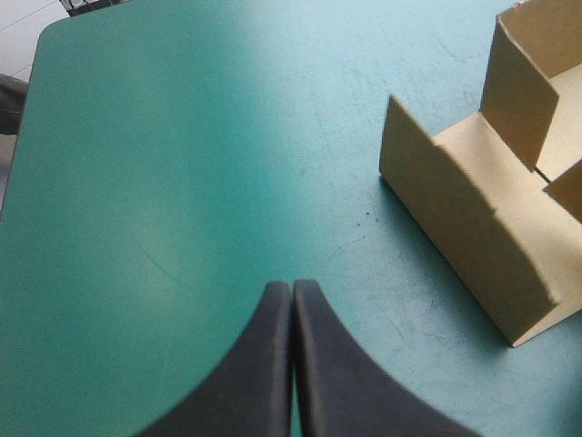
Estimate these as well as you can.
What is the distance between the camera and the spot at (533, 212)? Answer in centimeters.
Its depth is about 37.2 cm.
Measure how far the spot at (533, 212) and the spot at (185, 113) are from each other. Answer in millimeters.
Roughly 363 mm.
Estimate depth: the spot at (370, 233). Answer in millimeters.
I'd say 388 mm.
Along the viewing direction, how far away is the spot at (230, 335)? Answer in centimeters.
The spot at (230, 335) sits about 36.1 cm away.
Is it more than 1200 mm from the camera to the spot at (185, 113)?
No
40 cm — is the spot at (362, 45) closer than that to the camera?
No
